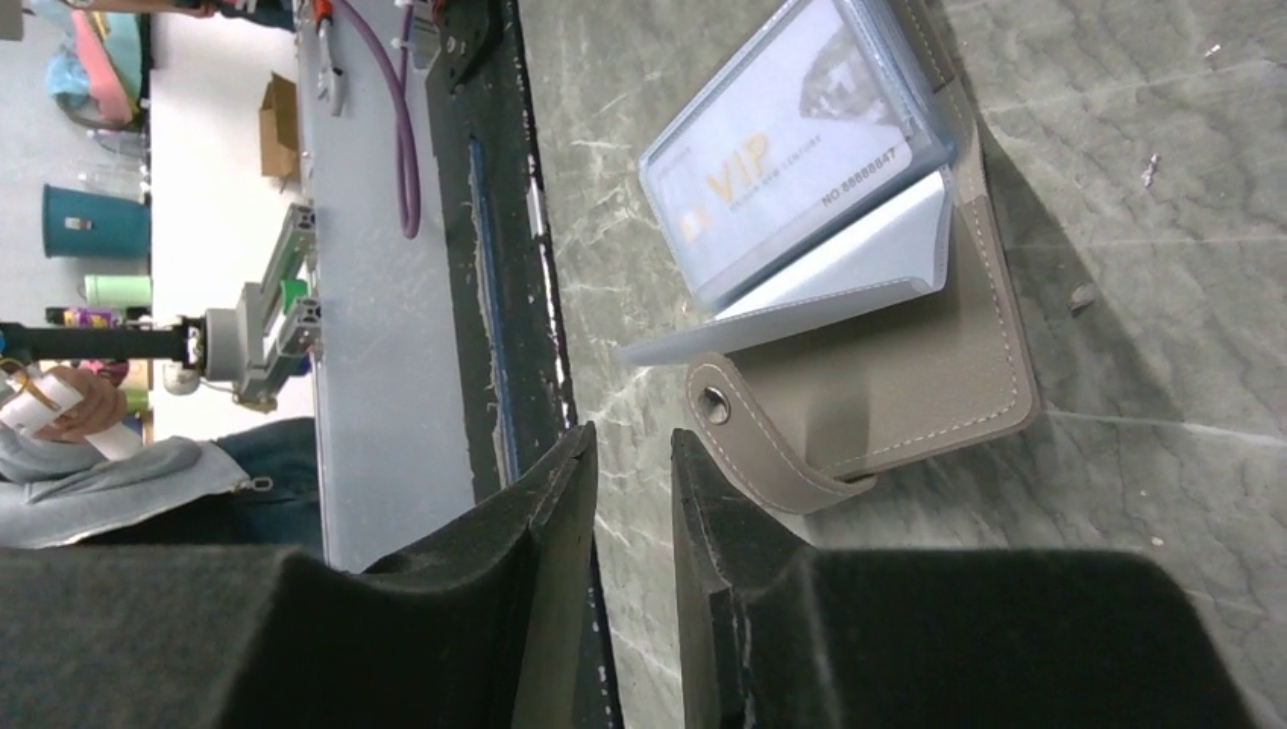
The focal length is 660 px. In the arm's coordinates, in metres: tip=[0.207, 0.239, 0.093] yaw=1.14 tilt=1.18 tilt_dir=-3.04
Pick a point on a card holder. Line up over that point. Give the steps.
Card holder: pixel (896, 386)
Where the gripper would land: (852, 431)
Offset right in the image ~ 0.033 m
Offset up in the image ~ 0.013 m
Image right, in the arm's axes = (cos(yaw), sin(yaw)) = (cos(1.14), sin(1.14)) = (0.418, 0.909)
Image up, in the arm's axes = (-sin(yaw), cos(yaw)) = (-0.909, 0.418)
Move = offset right * image right + offset up * image up = 0.033 * (0.418, 0.909) + 0.013 * (-0.909, 0.418) = (0.002, 0.035) m
New position = tip + move = (0.207, 0.239) + (0.002, 0.035) = (0.209, 0.274) m
Length of the move = sqrt(0.002**2 + 0.035**2) = 0.035 m
Lined up to begin with (within 0.02 m)? 0.035 >= 0.02, so no
